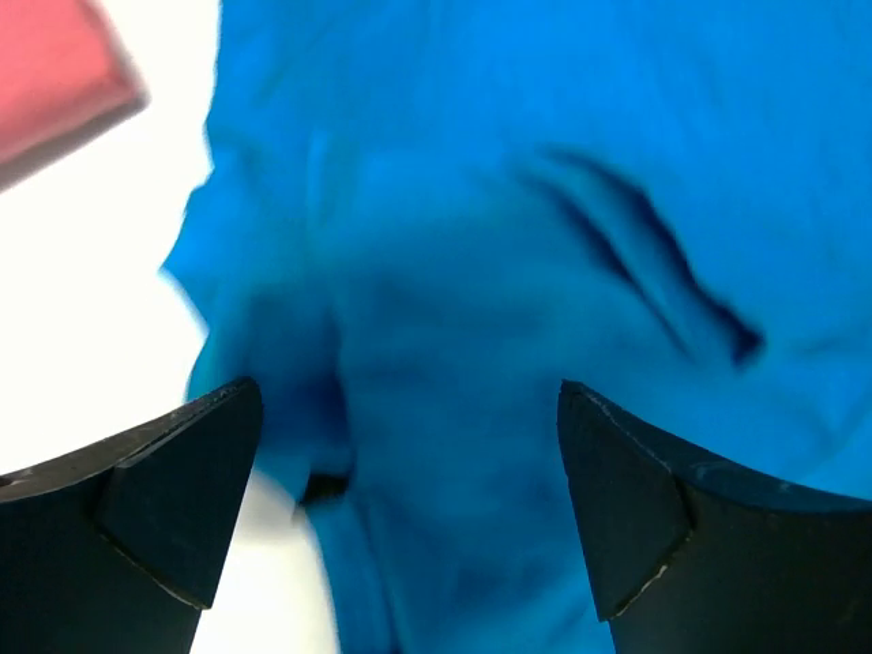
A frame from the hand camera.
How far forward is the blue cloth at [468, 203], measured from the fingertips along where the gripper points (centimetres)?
Approx. 4.9 cm
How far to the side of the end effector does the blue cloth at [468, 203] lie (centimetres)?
Right by 1.8 cm
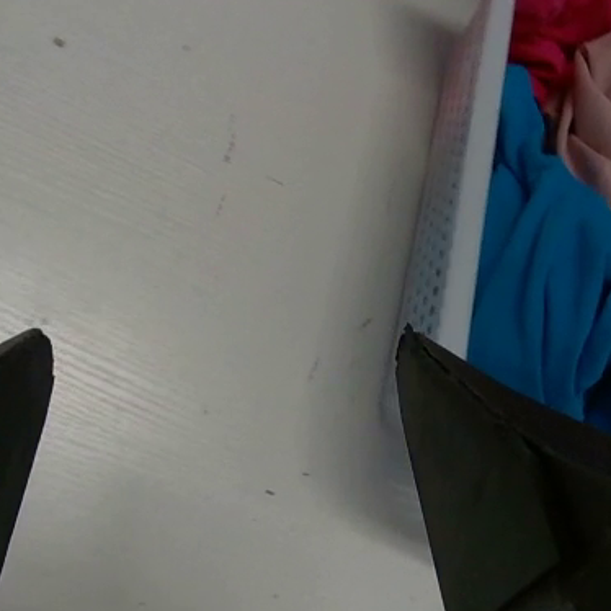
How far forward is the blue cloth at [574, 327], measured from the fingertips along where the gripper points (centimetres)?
Approx. 6.4 cm
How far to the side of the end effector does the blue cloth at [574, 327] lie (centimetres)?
Right by 13.5 cm
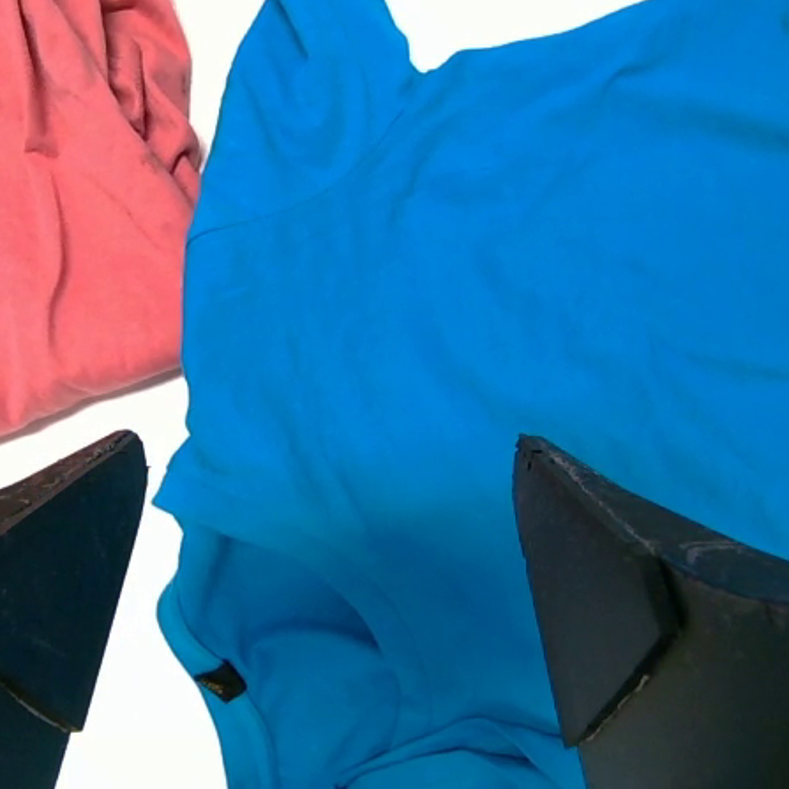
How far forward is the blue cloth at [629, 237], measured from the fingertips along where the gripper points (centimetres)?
Approx. 15.6 cm
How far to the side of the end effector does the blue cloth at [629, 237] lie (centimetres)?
Right by 12.6 cm
